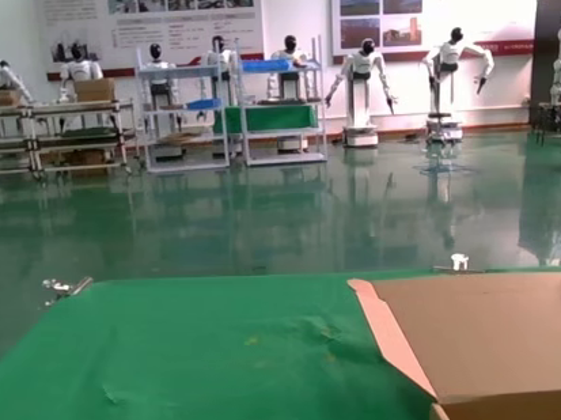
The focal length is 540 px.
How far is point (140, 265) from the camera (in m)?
2.92
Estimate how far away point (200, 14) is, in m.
5.65
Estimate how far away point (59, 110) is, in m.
5.11
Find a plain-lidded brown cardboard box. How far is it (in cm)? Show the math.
Position in the image: (88, 90)
Endpoints: (75, 90), (114, 90)
Apparent size = 114 - 75 = 39 px
Physical size ≈ 37.7 cm
Distance from the camera = focal length * physical size / apparent size = 540 * 37.7 / 39 = 522.0 cm
